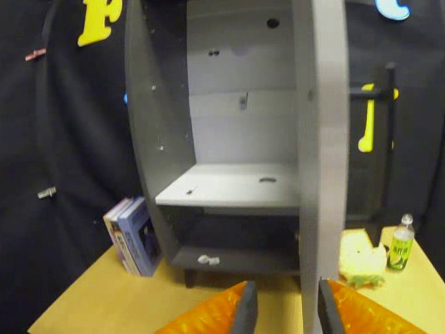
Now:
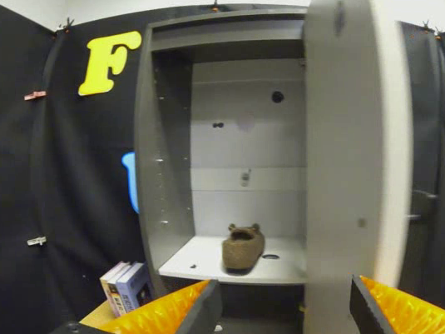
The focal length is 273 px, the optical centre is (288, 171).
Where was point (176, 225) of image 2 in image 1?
[174, 151]
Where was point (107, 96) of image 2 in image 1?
[106, 41]
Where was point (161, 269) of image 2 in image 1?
[158, 197]
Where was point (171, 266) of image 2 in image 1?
[168, 194]
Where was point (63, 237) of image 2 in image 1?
[71, 184]
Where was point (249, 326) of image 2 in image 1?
[246, 259]
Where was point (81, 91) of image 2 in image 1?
[81, 41]
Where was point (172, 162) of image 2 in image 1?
[168, 91]
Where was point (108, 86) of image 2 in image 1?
[106, 33]
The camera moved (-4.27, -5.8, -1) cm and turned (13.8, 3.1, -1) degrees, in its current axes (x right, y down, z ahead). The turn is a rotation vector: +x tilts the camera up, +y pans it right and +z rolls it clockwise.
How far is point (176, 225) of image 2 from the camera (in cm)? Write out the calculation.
Same point in image 1: (174, 151)
Lens distortion: too large to triangulate
Depth by eye: about 64.5 cm
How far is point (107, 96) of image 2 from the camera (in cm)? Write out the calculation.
Same point in image 1: (106, 41)
Lens distortion: too large to triangulate
Depth by eye: about 91.0 cm
